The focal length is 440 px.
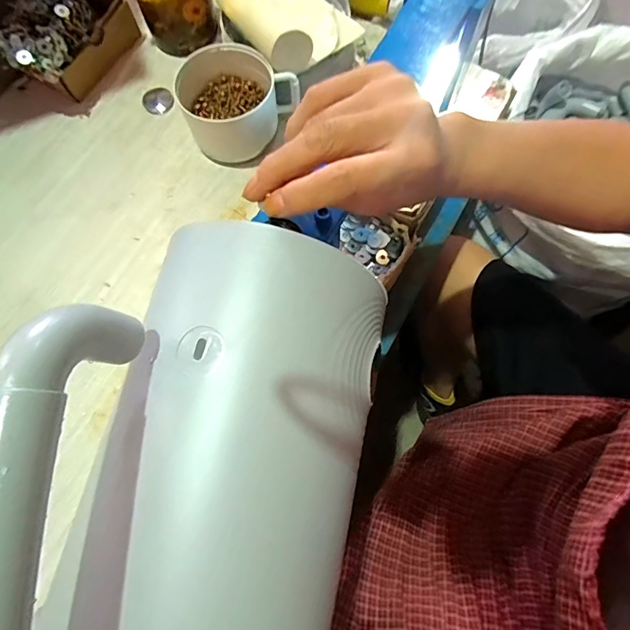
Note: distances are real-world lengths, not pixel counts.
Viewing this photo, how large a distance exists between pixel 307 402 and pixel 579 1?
82.4 centimetres

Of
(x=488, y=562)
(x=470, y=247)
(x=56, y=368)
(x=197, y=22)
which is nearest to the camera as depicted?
(x=56, y=368)

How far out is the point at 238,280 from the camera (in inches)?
9.01

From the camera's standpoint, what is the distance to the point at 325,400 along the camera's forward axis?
0.229 m

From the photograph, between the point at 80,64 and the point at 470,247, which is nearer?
the point at 80,64

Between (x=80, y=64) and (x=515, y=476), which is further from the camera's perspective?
(x=80, y=64)

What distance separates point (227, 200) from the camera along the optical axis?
518 mm

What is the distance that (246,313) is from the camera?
0.743 ft

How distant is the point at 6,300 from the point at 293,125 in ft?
1.339

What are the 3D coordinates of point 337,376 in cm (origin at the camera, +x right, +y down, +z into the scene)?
(1.2, 3.3, 23.6)

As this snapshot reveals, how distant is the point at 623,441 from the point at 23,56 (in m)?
0.687

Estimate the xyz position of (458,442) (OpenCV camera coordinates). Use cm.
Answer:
(20.2, 17.9, 61.5)

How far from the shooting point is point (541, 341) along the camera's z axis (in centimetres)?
58.1

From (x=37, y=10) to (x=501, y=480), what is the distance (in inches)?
30.08

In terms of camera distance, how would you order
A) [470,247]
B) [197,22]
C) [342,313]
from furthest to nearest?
1. [470,247]
2. [197,22]
3. [342,313]

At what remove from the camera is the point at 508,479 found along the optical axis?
0.495 m

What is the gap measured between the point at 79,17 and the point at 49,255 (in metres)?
0.289

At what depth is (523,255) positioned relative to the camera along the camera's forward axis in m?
0.666

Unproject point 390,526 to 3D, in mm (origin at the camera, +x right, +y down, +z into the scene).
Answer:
(79, 222, 459)

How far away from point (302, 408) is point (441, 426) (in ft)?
1.691

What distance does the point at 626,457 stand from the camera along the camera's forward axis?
0.304 meters

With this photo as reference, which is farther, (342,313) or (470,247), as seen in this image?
(470,247)

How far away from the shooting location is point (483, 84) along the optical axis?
565 mm
